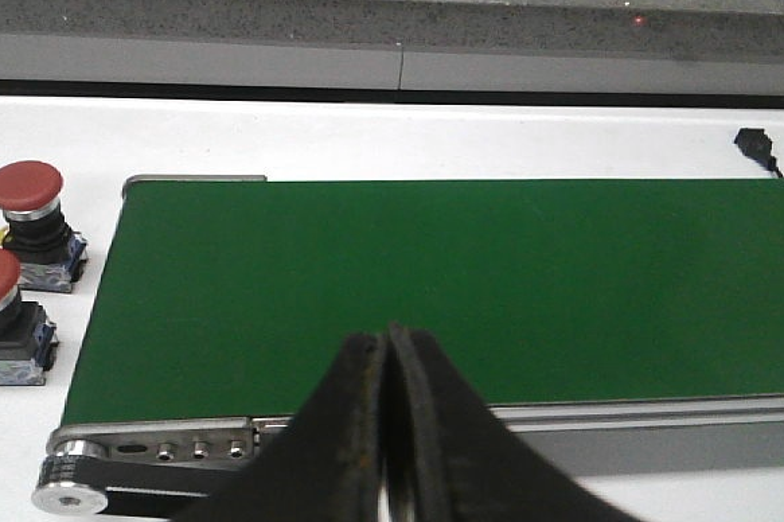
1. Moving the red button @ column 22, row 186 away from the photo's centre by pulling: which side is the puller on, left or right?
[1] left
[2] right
[1]
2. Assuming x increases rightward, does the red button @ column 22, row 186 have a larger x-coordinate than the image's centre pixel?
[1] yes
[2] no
[2]
